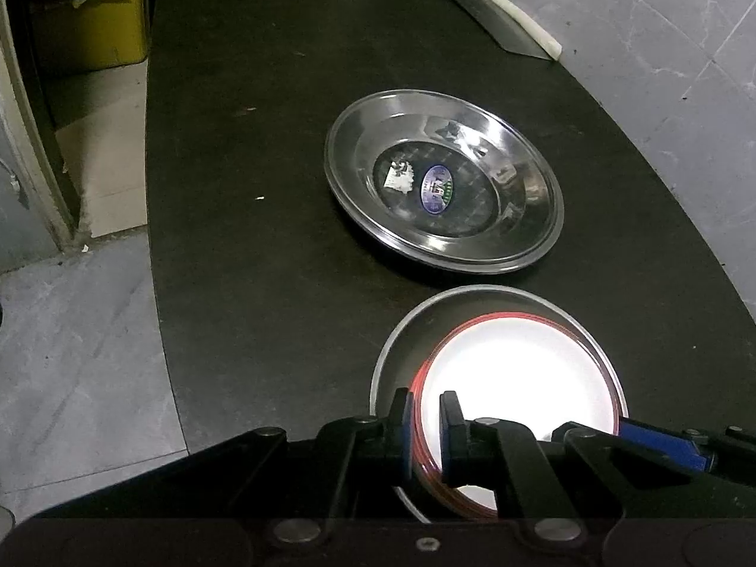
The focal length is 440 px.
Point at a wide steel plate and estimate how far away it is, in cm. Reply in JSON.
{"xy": [517, 218], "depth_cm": 29.8}
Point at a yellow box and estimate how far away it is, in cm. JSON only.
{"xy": [89, 28], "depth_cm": 102.4}
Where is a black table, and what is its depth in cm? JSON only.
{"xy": [244, 182], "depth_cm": 26.7}
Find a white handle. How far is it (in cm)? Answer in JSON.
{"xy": [521, 18], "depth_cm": 52.7}
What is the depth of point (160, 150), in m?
0.260
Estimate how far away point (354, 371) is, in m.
0.228
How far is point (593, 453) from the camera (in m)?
0.086
